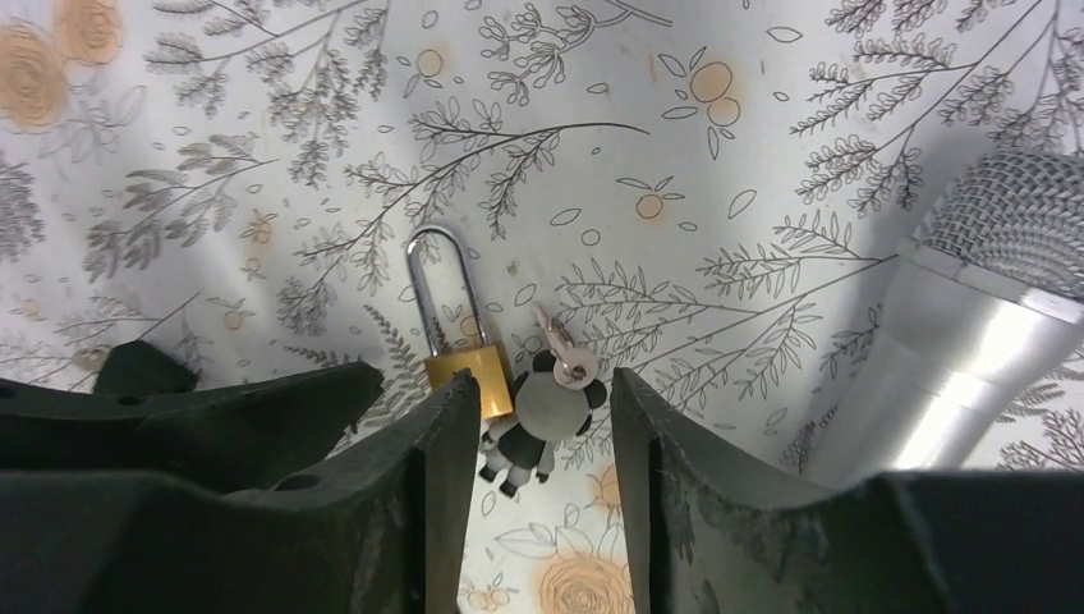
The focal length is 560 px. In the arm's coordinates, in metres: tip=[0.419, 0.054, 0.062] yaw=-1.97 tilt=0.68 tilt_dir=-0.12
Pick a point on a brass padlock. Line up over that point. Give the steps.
Brass padlock: at (487, 354)
Going straight down, the gripper lands at: (579, 330)
Gap right in the picture ≈ -0.031 m
Gap up in the picture ≈ -0.008 m
Picture right, in the arm's axes = (cos(yaw), sin(yaw)) = (cos(-1.97), sin(-1.97)) = (-0.389, -0.921)
Picture up, in the arm's axes = (-sin(yaw), cos(yaw)) = (0.921, -0.389)
Move = gap right × picture right + gap up × picture up = -0.031 × (-0.389, -0.921) + (-0.008) × (0.921, -0.389) = (0.005, 0.032) m
New position = tip + move = (0.419, 0.054) + (0.005, 0.032) = (0.424, 0.086) m
Length of the move = √(0.005² + 0.032²) = 0.032 m
Lined up before the move (within 0.02 m)? 0.032 ≥ 0.02, so no
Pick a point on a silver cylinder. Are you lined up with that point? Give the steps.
Silver cylinder: at (977, 333)
Going straight down, the gripper lands at: (579, 330)
Gap right in the picture ≈ 0.108 m
Gap up in the picture ≈ 0.015 m
Picture right, in the arm's axes = (cos(yaw), sin(yaw)) = (cos(-1.97), sin(-1.97)) = (-0.389, -0.921)
Picture up, in the arm's axes = (-sin(yaw), cos(yaw)) = (0.921, -0.389)
Move = gap right × picture right + gap up × picture up = 0.108 × (-0.389, -0.921) + 0.015 × (0.921, -0.389) = (-0.028, -0.105) m
New position = tip + move = (0.419, 0.054) + (-0.028, -0.105) = (0.391, -0.051) m
Length of the move = √((-0.028)² + (-0.105)²) = 0.109 m
Lined up (within 0.02 m)? 0.109 ≥ 0.02, so no
